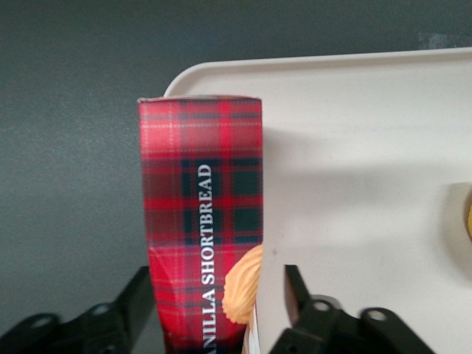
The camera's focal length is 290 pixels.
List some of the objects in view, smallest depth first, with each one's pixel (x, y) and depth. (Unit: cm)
yellow object: [241, 282], 9.7 cm
white plastic tray: [368, 158], 20.3 cm

